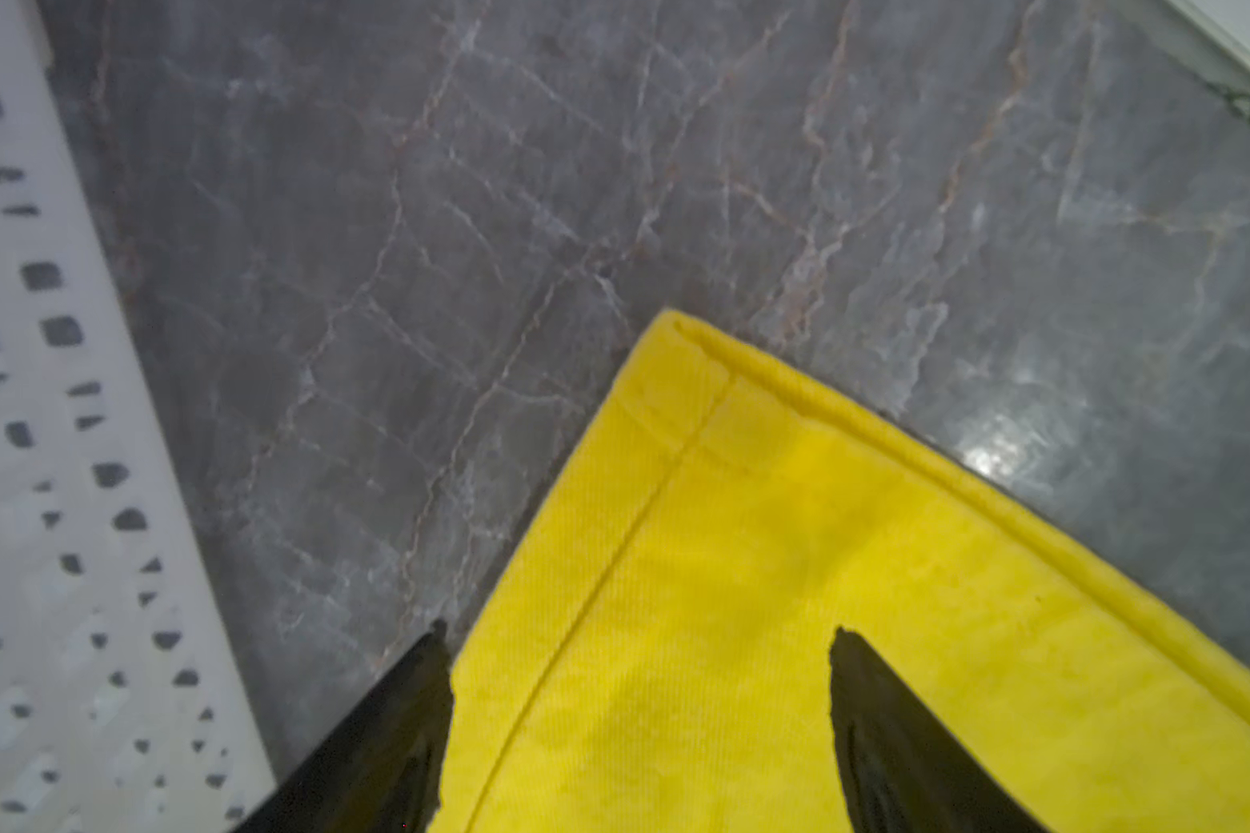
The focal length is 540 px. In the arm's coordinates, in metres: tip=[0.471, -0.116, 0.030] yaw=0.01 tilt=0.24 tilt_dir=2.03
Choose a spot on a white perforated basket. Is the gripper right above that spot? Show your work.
White perforated basket: pixel (57, 718)
Where the gripper would land: (642, 608)
Gap right in the picture ≈ -0.090 m
Gap up in the picture ≈ 0.000 m
Picture right, in the arm's axes = (cos(yaw), sin(yaw)) = (cos(0.01), sin(0.01)) = (1.000, 0.010)
Picture up, in the arm's axes = (-sin(yaw), cos(yaw)) = (-0.010, 1.000)
Move = gap right · picture right + gap up · picture up = -0.090 · (1.000, 0.010) + 0.000 · (-0.010, 1.000) = (-0.090, -0.001) m
New position = tip + move = (0.471, -0.116) + (-0.090, -0.001) = (0.381, -0.117) m
Length of the move = √((-0.090)² + (-0.001)²) = 0.090 m
Lined up (within 0.02 m)? 0.090 ≥ 0.02, so no
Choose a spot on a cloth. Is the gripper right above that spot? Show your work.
Cloth: pixel (745, 518)
Where the gripper would land: (642, 608)
Gap right in the picture ≈ 0.019 m
Gap up in the picture ≈ 0.020 m
Picture right, in the arm's axes = (cos(yaw), sin(yaw)) = (cos(0.01), sin(0.01)) = (1.000, 0.010)
Picture up, in the arm's axes = (-sin(yaw), cos(yaw)) = (-0.010, 1.000)
Move = gap right · picture right + gap up · picture up = 0.019 · (1.000, 0.010) + 0.020 · (-0.010, 1.000) = (0.019, 0.020) m
New position = tip + move = (0.471, -0.116) + (0.019, 0.020) = (0.490, -0.096) m
Length of the move = √(0.019² + 0.020²) = 0.028 m
Lined up (within 0.02 m)? 0.028 ≥ 0.02, so no
